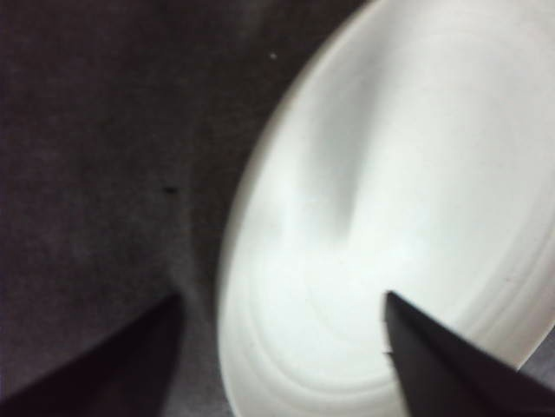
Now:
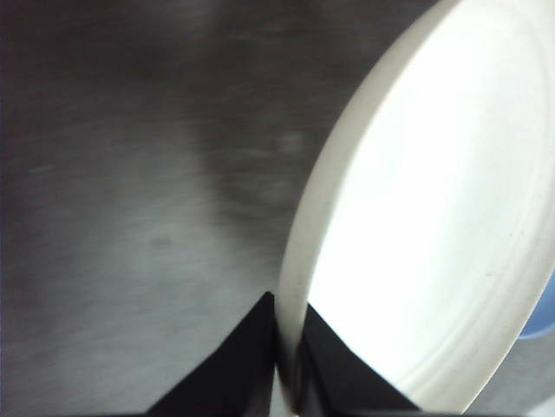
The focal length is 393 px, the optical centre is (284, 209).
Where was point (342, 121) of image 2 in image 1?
moved
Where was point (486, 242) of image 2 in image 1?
out of view
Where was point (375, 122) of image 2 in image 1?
moved
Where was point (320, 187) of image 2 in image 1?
moved
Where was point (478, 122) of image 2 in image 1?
out of view
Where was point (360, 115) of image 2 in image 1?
moved
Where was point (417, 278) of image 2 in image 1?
out of view
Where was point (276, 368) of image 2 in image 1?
on the gripper
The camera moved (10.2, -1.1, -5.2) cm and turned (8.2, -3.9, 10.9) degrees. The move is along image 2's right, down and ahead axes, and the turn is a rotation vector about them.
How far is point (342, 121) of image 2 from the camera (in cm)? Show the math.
In image 1: it moved, so can't triangulate
Estimated depth ~ 8.3 cm
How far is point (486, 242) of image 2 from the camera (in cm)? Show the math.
In image 1: out of view, so can't triangulate
Estimated depth ~ 21.3 cm
